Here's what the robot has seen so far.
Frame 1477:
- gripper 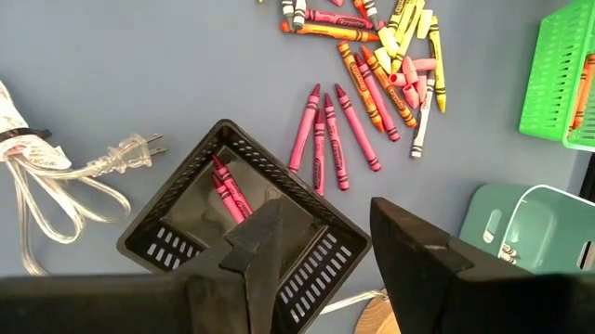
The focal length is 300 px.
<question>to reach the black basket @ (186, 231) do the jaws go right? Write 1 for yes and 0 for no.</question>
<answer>0</answer>
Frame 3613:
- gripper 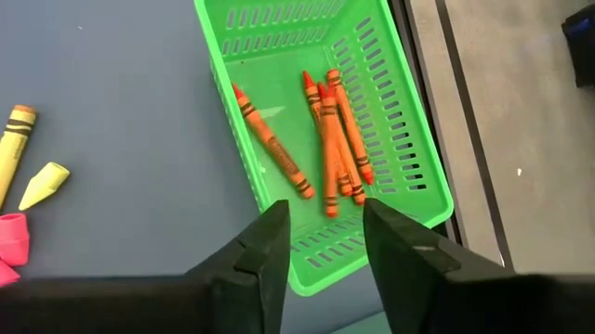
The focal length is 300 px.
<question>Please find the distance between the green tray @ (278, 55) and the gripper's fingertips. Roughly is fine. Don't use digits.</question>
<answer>one hundred forty-one millimetres</answer>
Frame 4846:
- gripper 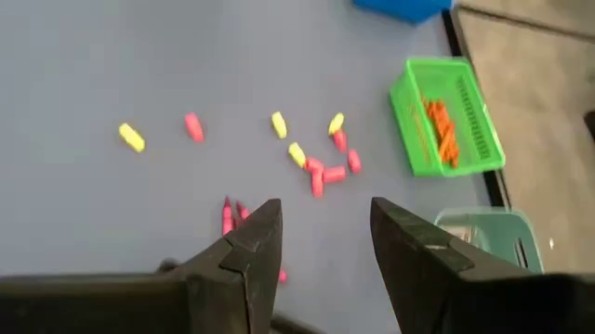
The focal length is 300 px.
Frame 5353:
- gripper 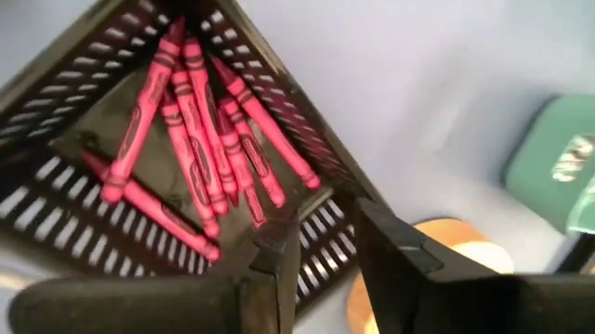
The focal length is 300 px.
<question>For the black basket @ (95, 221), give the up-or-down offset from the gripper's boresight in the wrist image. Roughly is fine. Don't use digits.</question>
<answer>thirteen millimetres down</answer>
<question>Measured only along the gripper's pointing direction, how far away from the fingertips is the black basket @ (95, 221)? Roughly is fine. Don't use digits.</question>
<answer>eighteen millimetres</answer>
